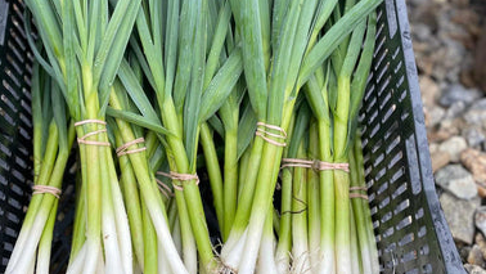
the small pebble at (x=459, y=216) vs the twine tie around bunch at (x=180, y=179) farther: The small pebble.
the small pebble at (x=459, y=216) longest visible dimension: 5.2 cm.
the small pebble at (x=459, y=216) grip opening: 3.5 cm.
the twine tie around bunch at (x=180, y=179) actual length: 3.3 cm.
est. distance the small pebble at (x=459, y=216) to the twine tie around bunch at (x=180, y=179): 31.4 cm.
